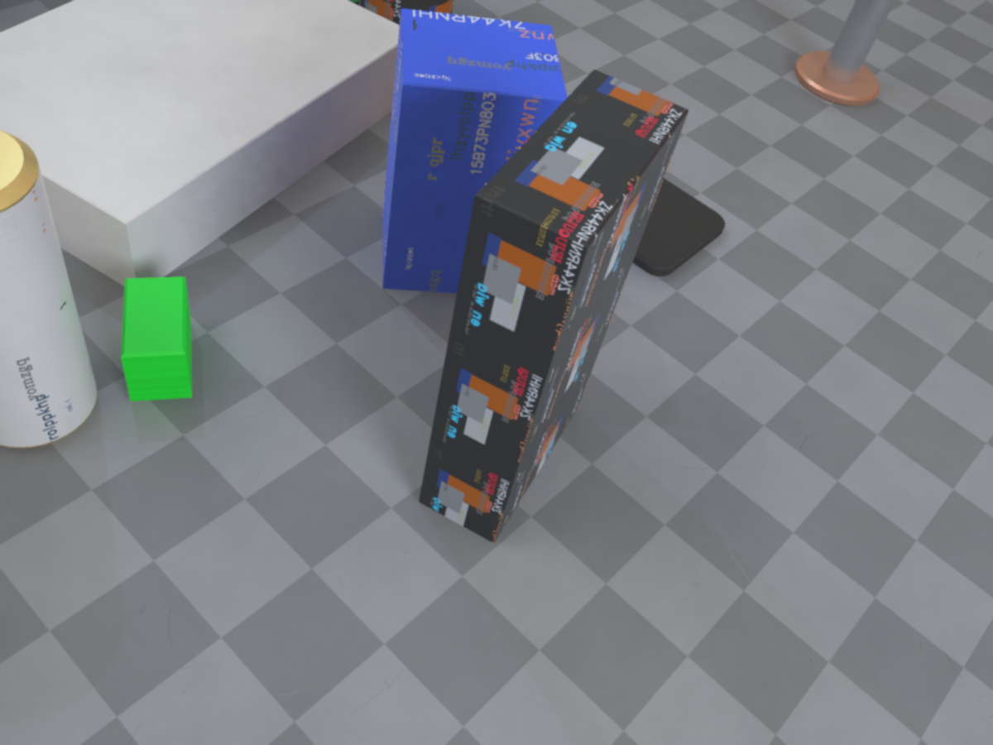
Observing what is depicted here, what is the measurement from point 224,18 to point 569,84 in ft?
0.789

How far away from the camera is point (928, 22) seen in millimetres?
823

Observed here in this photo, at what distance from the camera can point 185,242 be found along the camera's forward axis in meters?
0.476

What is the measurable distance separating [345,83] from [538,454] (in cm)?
26.6

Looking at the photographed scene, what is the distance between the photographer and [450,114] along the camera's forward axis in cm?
41.4

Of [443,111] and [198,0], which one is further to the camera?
[198,0]

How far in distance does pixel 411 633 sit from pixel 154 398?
16.3 centimetres

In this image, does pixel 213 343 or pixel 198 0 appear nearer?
pixel 213 343

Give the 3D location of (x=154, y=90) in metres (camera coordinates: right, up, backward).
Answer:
(-0.185, 0.152, -0.496)

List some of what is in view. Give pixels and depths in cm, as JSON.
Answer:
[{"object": "box", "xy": [456, 132], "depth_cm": 42.2}]

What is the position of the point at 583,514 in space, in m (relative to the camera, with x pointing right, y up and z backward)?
(0.040, -0.065, -0.423)

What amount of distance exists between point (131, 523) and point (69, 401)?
0.058 m

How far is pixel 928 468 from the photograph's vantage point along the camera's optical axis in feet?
1.562

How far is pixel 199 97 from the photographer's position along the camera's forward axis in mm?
499

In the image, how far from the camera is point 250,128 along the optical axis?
1.602 ft

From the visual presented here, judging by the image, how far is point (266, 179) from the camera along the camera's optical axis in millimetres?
513

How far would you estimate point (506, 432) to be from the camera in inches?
13.75

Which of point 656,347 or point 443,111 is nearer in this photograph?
point 443,111
